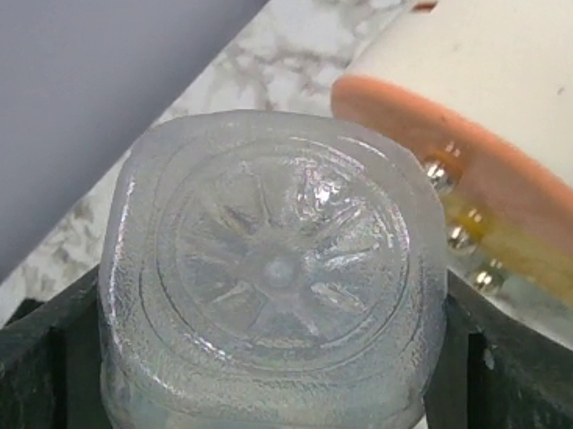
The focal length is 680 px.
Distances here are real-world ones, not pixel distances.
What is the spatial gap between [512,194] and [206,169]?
24.2 cm

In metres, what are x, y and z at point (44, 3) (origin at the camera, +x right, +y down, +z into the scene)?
(-0.249, -0.217, 0.691)

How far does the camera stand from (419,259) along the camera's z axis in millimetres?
125

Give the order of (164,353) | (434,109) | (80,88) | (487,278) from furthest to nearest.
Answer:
(80,88) > (487,278) > (434,109) > (164,353)

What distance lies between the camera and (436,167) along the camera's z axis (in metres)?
0.354

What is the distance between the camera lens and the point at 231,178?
0.128 meters

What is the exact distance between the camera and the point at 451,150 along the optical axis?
0.344 meters

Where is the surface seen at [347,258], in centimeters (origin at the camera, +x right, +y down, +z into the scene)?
(1.1, 0.8, 12.3)

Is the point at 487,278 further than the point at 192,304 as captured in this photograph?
Yes

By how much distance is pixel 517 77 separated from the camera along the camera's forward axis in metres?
0.317

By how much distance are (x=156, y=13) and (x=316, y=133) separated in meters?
0.694

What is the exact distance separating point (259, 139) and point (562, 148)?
0.213 m

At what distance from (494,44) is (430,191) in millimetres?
224

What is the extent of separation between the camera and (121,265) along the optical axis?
0.398 feet

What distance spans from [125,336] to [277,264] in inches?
1.13

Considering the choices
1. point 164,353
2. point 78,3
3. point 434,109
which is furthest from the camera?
point 78,3

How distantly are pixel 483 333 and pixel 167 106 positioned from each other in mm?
777

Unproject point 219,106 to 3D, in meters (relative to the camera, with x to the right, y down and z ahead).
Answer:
(-0.076, -0.122, 0.762)

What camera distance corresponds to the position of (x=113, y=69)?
779 millimetres

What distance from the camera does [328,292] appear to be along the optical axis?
12.0 cm

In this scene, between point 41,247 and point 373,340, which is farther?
point 41,247

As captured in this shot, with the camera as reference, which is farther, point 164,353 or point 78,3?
point 78,3

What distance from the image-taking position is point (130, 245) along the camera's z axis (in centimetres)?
12.3
